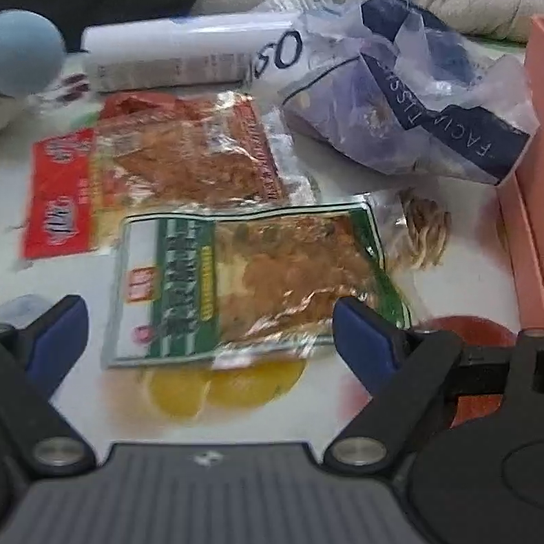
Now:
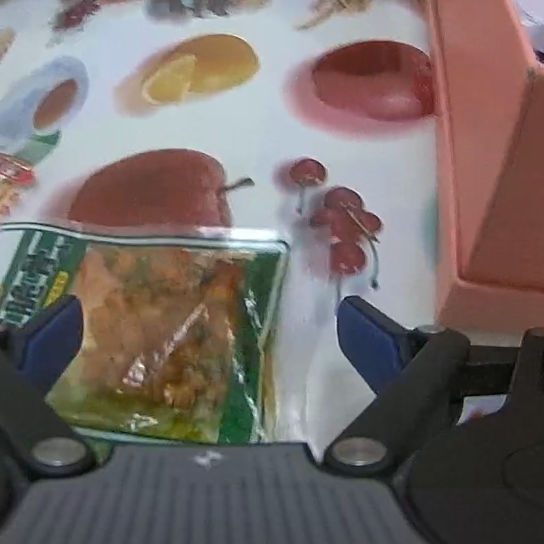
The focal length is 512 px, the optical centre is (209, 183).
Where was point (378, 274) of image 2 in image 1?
out of view
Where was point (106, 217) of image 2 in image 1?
out of view
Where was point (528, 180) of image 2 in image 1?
out of view
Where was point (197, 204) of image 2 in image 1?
out of view
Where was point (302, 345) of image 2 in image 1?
out of view
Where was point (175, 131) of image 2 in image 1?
hidden
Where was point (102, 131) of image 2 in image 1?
hidden
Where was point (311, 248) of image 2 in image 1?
out of view
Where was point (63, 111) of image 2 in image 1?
hidden
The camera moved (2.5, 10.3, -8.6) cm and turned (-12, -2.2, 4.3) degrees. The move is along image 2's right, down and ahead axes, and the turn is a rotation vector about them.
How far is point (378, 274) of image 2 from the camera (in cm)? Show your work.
Same point in image 1: out of view, so can't triangulate
Estimated depth: about 20.2 cm
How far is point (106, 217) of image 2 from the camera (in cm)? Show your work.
Same point in image 1: out of view, so can't triangulate
Estimated depth: about 24.3 cm
